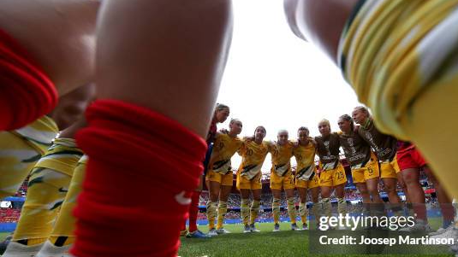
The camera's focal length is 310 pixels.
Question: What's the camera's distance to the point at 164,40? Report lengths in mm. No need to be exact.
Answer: 408

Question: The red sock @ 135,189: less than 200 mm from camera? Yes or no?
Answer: no

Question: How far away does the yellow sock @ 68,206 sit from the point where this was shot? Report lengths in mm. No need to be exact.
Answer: 958

